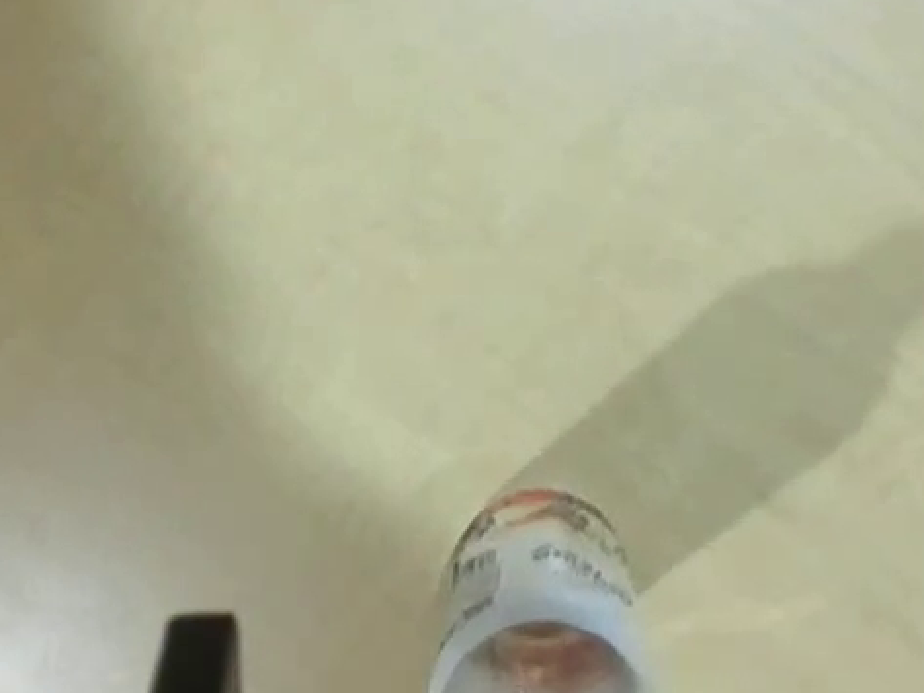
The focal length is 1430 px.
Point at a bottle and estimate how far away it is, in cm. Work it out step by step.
Pixel: (538, 678)
Endpoints: (438, 655), (648, 686)
Apparent size = √((648 − 438)² + (686 − 655)²) = 212 px
Real size ≈ 6.1 cm
Distance = focal length × real size ÷ apparent size = 1430 × 6.1 ÷ 212 = 41.1 cm
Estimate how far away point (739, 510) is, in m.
0.548
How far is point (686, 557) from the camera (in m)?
0.555
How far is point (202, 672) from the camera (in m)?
0.140
